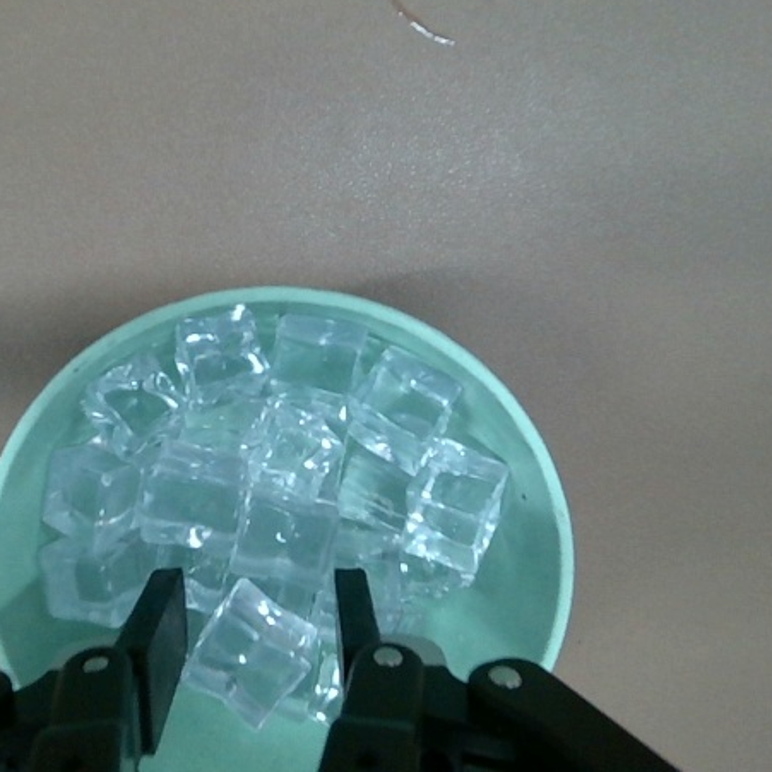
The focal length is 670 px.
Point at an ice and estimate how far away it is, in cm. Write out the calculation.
Position in the image: (254, 653)
Opposite edges: (221, 700), (284, 610)
Size in pixels = √((284 - 221)² + (700 - 610)²) = 110 px
True size ≈ 2.8 cm
Depth = focal length × true size / size in pixels = 670 × 2.8 / 110 = 17.1 cm
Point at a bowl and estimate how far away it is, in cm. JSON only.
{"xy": [512, 613], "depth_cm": 15.8}
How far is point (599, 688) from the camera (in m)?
0.21
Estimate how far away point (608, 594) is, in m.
0.20
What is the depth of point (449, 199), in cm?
18.5
